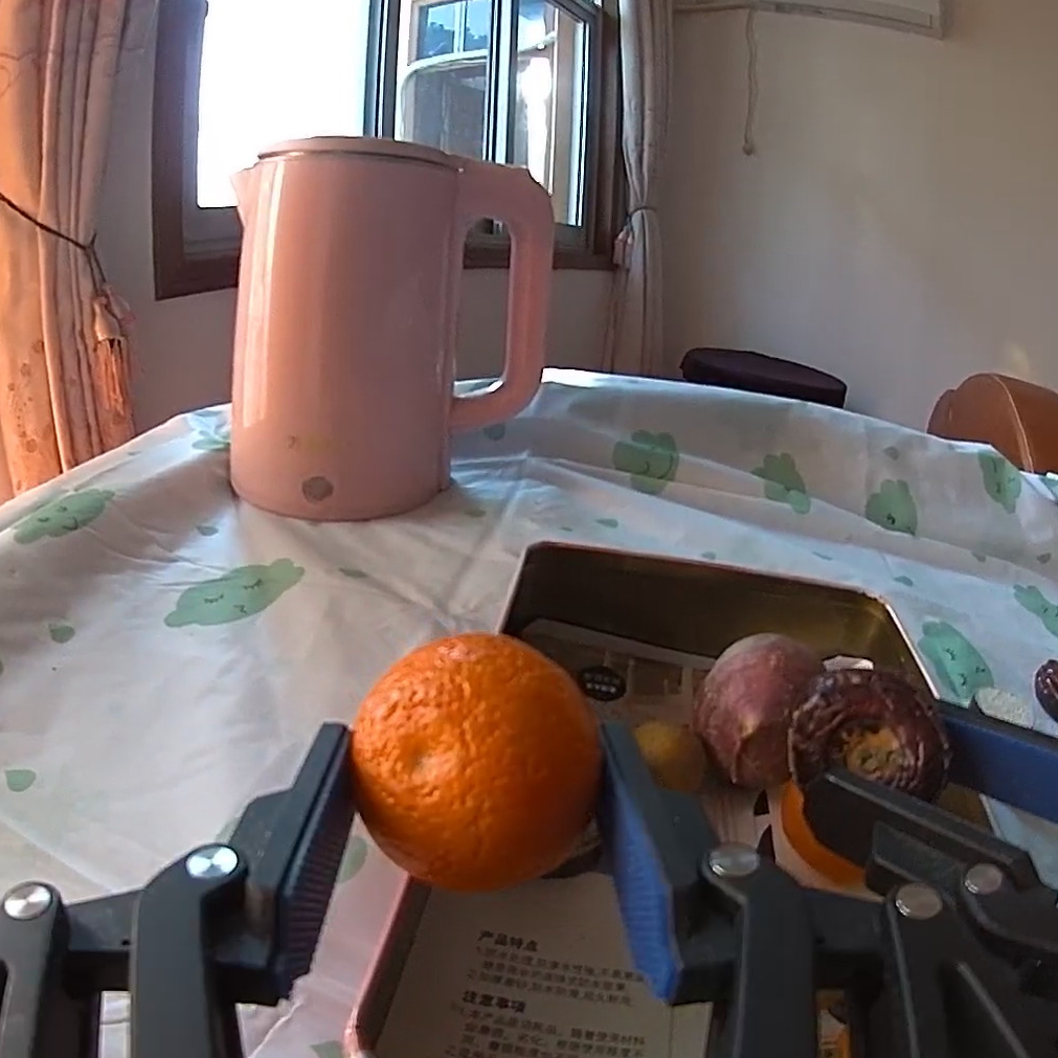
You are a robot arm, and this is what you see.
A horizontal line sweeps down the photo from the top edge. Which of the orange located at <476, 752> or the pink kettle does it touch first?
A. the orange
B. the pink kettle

B

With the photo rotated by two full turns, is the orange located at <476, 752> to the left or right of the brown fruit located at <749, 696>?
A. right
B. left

B

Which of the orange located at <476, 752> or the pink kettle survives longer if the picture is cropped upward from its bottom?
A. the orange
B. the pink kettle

B

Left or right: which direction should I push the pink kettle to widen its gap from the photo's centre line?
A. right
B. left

B

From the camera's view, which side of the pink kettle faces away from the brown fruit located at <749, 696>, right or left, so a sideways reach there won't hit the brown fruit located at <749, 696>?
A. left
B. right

A

